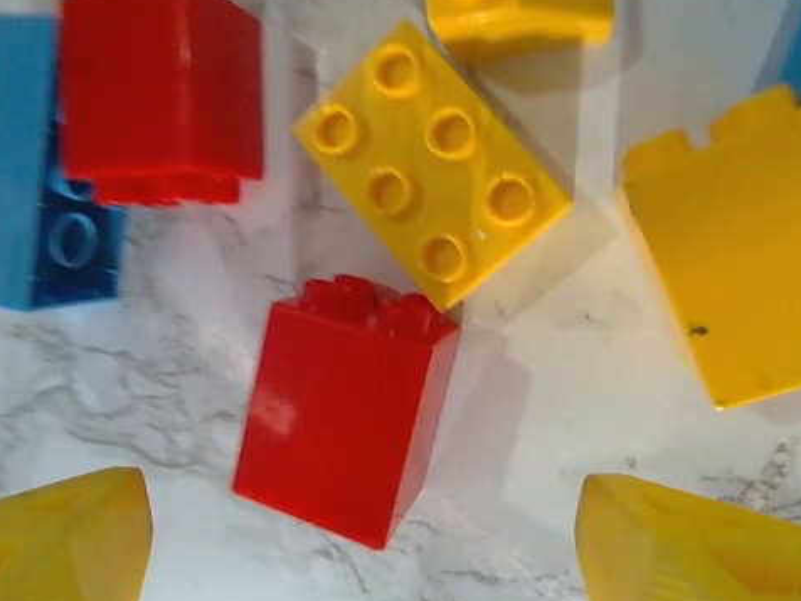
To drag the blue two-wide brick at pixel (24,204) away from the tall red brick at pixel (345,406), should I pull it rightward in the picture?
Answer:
no
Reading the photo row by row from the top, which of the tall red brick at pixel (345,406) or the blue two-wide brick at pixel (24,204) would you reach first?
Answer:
the blue two-wide brick
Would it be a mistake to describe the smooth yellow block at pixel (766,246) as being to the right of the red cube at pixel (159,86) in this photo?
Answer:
no
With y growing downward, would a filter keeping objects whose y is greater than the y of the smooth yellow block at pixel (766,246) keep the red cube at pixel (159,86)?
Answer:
no
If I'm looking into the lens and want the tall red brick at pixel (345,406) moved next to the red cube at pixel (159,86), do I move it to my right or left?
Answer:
right
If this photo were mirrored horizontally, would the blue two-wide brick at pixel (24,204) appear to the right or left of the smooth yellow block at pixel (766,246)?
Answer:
right
